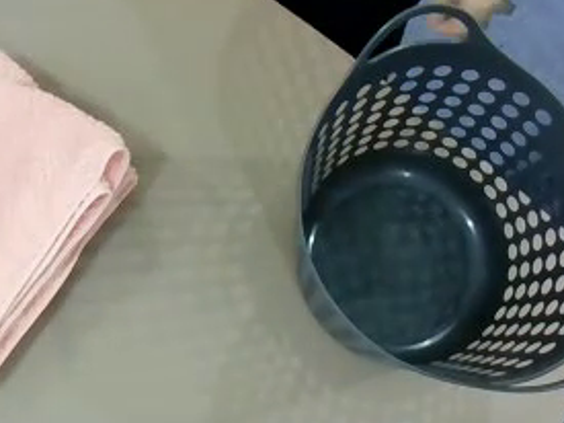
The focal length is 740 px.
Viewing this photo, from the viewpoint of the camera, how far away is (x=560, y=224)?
1.959 feet

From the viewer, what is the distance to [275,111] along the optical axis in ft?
2.388

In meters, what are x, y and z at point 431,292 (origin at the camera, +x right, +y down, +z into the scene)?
(0.144, 0.075, 0.701)

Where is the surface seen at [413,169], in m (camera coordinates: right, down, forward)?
(0.128, -0.041, 0.717)

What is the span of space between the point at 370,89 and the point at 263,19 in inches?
8.82

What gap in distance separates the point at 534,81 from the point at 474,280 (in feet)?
0.742

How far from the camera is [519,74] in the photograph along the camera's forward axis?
1.810 feet

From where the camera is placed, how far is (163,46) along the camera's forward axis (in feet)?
2.398

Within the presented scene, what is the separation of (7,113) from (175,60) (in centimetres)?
18.1

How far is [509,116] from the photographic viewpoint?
0.594 meters

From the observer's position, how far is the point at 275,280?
0.687 m

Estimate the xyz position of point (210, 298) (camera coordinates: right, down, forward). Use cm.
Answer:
(-6.5, 8.0, 67.5)

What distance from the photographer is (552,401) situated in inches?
27.34

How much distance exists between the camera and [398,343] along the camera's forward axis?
685 millimetres

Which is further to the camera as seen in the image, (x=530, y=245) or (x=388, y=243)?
(x=388, y=243)

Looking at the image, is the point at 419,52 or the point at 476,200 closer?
the point at 419,52

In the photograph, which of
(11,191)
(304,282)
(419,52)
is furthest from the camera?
(304,282)

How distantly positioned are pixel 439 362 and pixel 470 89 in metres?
0.250

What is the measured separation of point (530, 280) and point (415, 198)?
0.144 meters

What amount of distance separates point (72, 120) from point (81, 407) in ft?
0.845

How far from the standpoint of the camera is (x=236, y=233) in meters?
0.693

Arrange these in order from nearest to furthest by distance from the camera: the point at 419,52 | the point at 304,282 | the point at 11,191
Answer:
the point at 419,52
the point at 11,191
the point at 304,282

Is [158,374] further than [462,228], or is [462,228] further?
[462,228]
